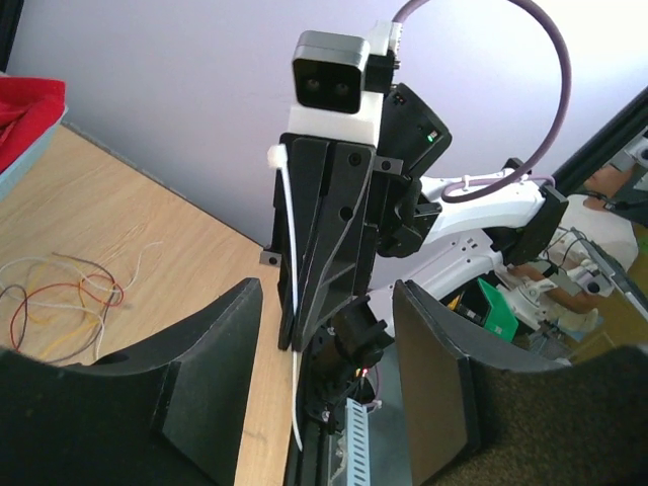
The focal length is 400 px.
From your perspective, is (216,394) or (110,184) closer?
(216,394)

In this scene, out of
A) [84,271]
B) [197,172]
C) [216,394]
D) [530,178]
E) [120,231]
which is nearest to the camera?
[216,394]

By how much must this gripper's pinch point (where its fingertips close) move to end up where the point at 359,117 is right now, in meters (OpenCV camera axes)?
(0.028, -0.097, 0.097)

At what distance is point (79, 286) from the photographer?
0.504 metres

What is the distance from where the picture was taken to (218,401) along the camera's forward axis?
0.305ft

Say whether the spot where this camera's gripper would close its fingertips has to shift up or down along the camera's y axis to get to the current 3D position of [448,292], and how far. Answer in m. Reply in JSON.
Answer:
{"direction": "down", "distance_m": 0.049}

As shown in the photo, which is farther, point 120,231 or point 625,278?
point 625,278

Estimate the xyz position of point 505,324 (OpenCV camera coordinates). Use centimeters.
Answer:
(53.3, 23.6, 115.9)

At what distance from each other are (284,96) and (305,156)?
0.560m

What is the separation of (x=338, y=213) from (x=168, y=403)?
0.176 meters

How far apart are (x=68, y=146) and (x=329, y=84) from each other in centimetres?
64.4

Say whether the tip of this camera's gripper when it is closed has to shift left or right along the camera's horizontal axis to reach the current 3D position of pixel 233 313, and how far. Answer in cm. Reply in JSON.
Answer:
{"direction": "left", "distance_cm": 1.8}

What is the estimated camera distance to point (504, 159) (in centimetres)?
77.5

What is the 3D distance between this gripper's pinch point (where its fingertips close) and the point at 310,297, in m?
0.061

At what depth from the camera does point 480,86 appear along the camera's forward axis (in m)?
0.711

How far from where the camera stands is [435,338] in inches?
3.47

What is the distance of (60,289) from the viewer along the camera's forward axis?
1.592 feet

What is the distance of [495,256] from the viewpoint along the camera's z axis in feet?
1.689

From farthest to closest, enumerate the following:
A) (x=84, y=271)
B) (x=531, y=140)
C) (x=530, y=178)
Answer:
(x=531, y=140), (x=84, y=271), (x=530, y=178)

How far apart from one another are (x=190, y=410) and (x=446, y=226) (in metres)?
0.361

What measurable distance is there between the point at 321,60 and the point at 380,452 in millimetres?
580

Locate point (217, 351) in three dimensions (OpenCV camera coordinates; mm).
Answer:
(-25, 25, 93)

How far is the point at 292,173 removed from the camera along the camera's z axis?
240 mm

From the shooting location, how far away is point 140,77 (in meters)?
0.741

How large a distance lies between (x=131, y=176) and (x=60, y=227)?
0.208 meters

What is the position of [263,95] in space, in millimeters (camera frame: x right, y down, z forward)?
(-115, -281, 748)

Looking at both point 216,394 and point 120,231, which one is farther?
point 120,231
